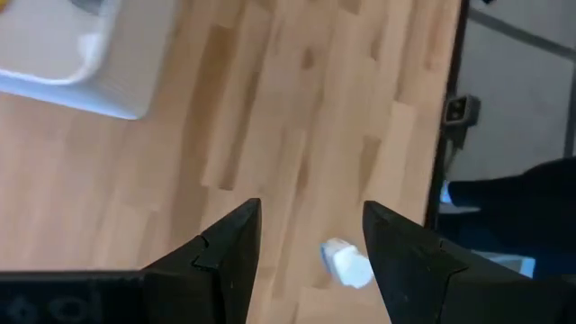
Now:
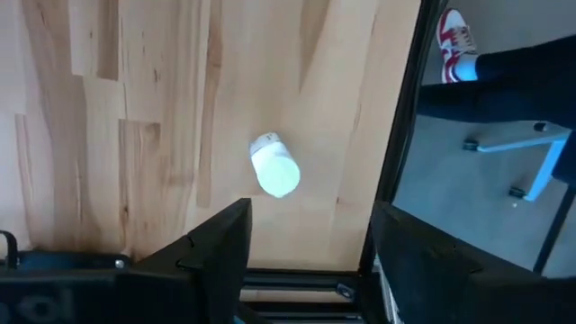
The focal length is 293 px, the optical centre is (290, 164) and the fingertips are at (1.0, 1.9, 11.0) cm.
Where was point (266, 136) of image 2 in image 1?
[335, 239]
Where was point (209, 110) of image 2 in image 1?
[293, 217]
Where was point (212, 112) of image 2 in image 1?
[296, 218]
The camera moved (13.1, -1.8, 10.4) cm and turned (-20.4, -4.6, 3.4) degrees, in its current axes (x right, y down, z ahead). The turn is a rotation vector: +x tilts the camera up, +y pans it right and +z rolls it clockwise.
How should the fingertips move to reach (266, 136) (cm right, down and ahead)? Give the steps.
Same point in image 1: (335, 239)
Lens distortion: small
Corrected for the turn = (335, 239) rotated by (20.4, 4.6, -3.4) degrees = (359, 130)
Shift in x = 359 - 266 = 93 px
Pixels from centre = 359 - 290 = 69 px
Depth = (focal length * move right - pixels from centre * move ahead) / shift = (293 * 13.1 - 69 * 10.4) / 93 = (3838.3 - 717.6) / 93 = 3120.7 / 93 = 33.6 cm
Right of the camera = (x - centre x) * depth / focal length = (266 - 290) * 33.6 / 293 = -2.8 cm
Down from the camera = (y - centre y) * depth / focal length = (136 - 164) * 33.6 / 293 = -3.2 cm
Offset = (right, down, depth) - fingertips = (-2.8, -3.2, 33.6) - (1.0, 1.9, 11.0) = (-3.8, -5.1, 22.6) cm
Between the fingers? no
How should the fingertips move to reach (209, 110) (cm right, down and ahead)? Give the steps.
Same point in image 1: (293, 217)
Lens distortion: small
Corrected for the turn = (293, 217) rotated by (20.4, 4.6, -3.4) degrees = (317, 111)
Shift in x = 317 - 209 = 108 px
Pixels from centre = 317 - 290 = 27 px
Depth = (focal length * move right - pixels from centre * move ahead) / shift = (293 * 13.1 - 27 * 10.4) / 108 = (3838.3 - 280.8) / 108 = 3557.5 / 108 = 32.9 cm
Right of the camera = (x - centre x) * depth / focal length = (209 - 290) * 32.9 / 293 = -9.1 cm
Down from the camera = (y - centre y) * depth / focal length = (110 - 164) * 32.9 / 293 = -6.1 cm
Offset = (right, down, depth) - fingertips = (-9.1, -6.1, 32.9) - (1.0, 1.9, 11.0) = (-10.1, -8.0, 21.9) cm
Between the fingers? no
